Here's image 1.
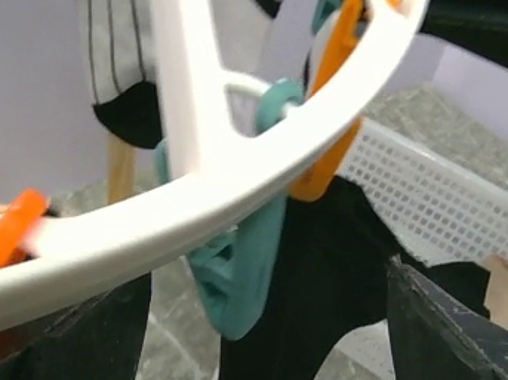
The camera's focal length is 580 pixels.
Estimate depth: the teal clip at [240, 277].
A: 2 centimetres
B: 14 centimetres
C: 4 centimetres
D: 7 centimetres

B: 14 centimetres

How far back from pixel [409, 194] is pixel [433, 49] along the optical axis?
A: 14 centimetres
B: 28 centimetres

B: 28 centimetres

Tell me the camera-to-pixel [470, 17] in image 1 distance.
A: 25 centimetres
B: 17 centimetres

B: 17 centimetres

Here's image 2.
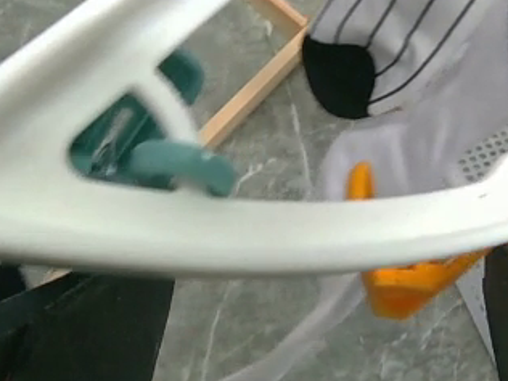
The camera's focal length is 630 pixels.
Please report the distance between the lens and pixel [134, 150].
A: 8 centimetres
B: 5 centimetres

A: 8 centimetres

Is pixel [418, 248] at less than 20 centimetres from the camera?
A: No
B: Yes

B: Yes

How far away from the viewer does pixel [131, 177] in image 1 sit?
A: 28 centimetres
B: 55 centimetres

B: 55 centimetres

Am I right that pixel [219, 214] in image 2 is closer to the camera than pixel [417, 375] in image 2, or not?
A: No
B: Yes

B: Yes

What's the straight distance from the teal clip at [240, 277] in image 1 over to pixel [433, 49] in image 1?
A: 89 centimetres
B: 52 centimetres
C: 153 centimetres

A: 89 centimetres

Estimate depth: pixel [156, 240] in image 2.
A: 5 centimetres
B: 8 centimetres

B: 8 centimetres

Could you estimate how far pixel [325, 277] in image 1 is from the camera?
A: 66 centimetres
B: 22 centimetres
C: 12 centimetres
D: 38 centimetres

B: 22 centimetres

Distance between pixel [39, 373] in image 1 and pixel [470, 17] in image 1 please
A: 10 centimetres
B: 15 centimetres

B: 15 centimetres

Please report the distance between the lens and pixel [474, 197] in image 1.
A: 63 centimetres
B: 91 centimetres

A: 63 centimetres

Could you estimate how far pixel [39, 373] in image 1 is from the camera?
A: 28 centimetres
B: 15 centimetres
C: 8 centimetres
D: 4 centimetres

C: 8 centimetres

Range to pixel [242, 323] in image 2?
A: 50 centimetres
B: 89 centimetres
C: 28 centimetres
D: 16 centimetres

A: 50 centimetres

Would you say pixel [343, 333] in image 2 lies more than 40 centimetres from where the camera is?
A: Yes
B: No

A: Yes

